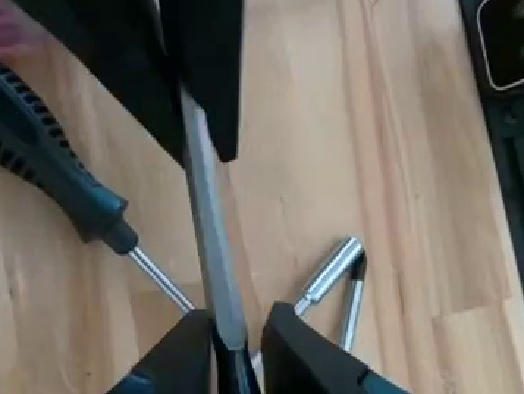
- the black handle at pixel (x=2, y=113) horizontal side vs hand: Left
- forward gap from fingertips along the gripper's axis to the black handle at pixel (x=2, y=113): 2.8 in
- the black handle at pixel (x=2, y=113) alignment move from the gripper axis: 3.0 in to the left; 1.6 in up
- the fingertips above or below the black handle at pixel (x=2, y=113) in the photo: Below
